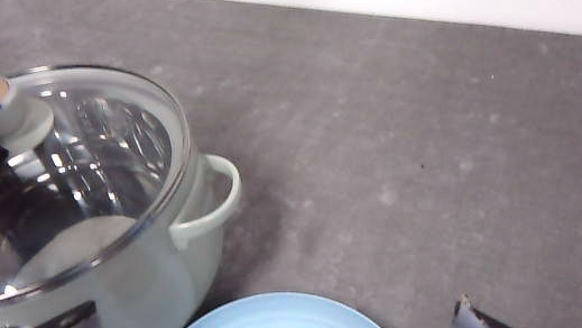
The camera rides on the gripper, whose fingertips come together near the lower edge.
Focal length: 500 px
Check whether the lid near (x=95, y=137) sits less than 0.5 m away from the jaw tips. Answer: Yes.
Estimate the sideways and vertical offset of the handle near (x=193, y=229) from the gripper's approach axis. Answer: 0.054 m to the left / 0.053 m down.
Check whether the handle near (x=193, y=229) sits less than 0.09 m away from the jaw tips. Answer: No.
